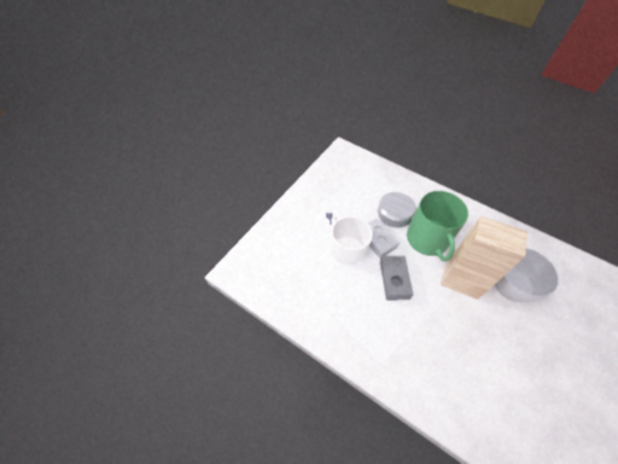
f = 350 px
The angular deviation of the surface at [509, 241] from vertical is 90°.
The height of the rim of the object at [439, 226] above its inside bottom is 9.8 cm.
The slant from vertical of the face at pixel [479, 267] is 0°.
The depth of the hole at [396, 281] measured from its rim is 1.5 cm.
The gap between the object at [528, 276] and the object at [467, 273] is 0.9 cm.
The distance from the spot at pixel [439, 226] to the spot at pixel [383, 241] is 14.5 cm.
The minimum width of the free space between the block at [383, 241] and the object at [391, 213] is 1.5 cm.
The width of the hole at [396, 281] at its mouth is 2.5 cm.
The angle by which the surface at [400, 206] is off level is 0°.
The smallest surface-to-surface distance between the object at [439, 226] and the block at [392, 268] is 4.3 cm.
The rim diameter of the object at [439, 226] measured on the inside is 9.4 cm.
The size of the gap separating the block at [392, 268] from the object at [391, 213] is 8.4 cm.
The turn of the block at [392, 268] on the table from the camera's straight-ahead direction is 4°.
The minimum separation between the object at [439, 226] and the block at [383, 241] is 2.9 cm.
